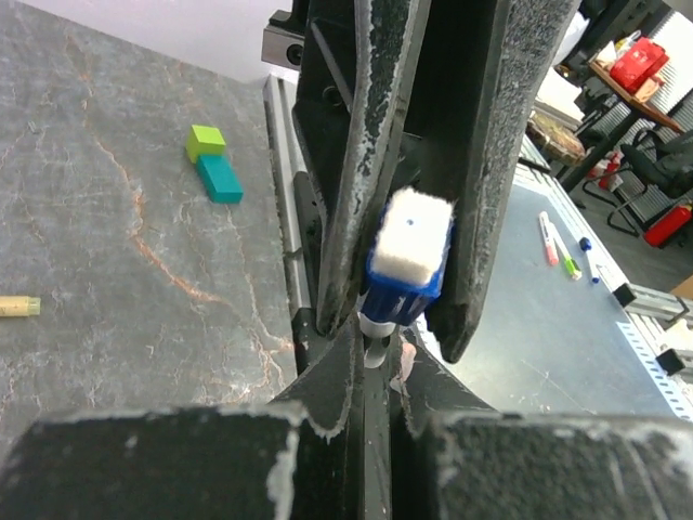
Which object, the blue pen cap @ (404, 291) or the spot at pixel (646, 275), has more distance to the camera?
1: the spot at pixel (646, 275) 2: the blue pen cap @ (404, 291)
1
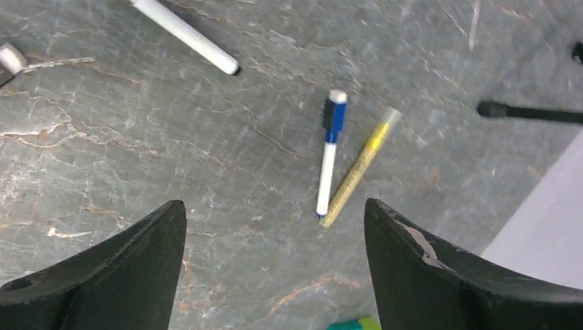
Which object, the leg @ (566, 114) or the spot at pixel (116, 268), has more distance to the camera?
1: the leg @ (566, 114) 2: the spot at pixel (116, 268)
1
